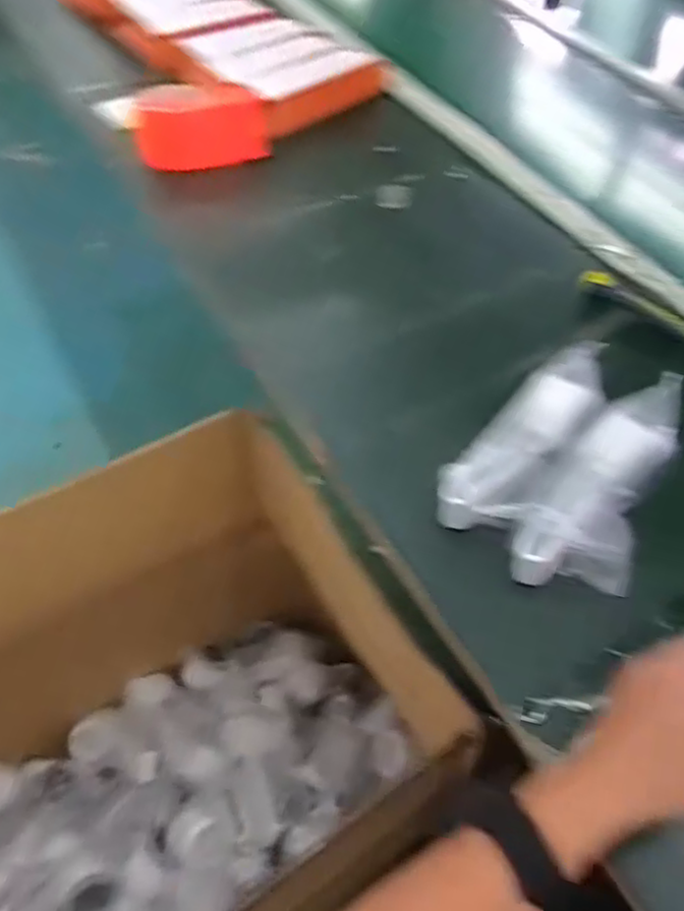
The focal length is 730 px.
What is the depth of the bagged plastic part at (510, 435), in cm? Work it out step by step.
Opposite edges: (605, 346), (438, 522)
Physical span: about 19.4 cm
Span in pixels = sqrt((605 - 438)^2 + (522 - 346)^2) = 243 px
Depth = focal length * physical span / span in pixels = 730 * 19.4 / 243 = 58.3 cm
